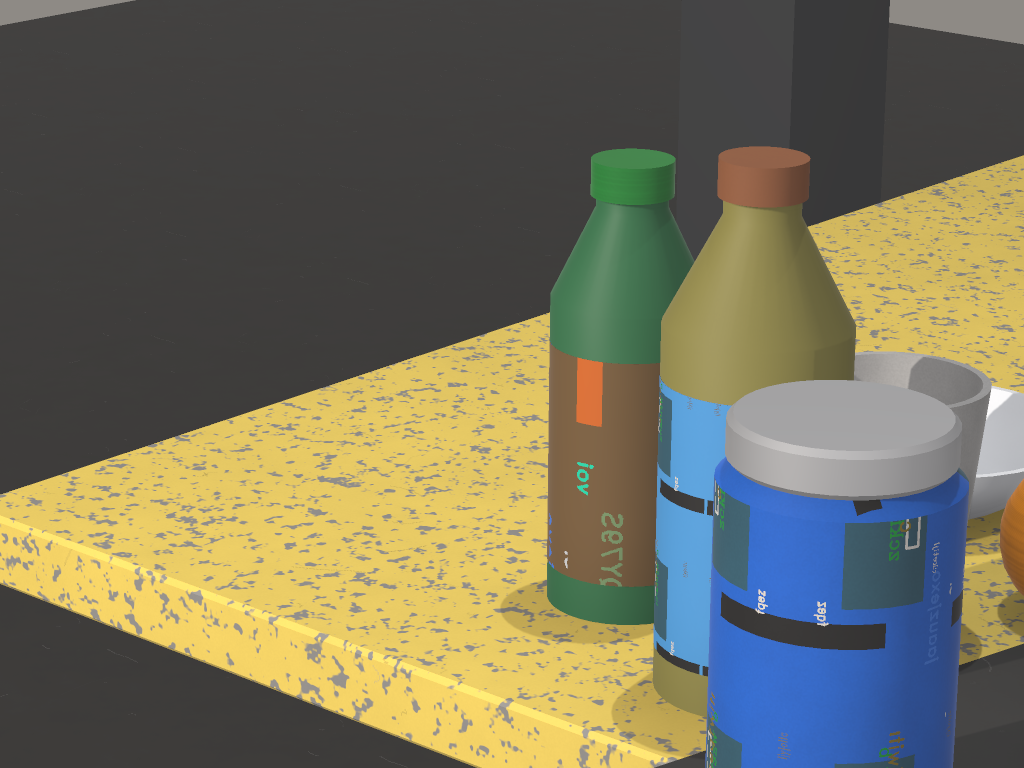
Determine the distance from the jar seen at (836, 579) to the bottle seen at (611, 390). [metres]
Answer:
0.215
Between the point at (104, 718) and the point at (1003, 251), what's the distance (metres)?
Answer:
1.666
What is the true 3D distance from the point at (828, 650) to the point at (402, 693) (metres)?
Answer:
0.231
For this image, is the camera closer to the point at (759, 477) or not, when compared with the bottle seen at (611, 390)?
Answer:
yes
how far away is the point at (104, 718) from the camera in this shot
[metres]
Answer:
3.043
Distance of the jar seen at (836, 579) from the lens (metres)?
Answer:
0.863
